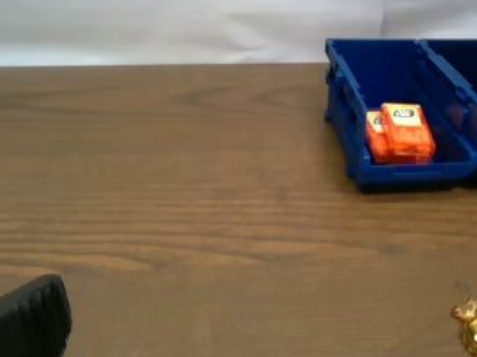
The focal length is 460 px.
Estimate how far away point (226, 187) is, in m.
0.392
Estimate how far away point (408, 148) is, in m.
0.382
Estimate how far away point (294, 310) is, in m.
0.290
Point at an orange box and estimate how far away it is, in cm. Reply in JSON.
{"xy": [409, 138], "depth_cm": 38.5}
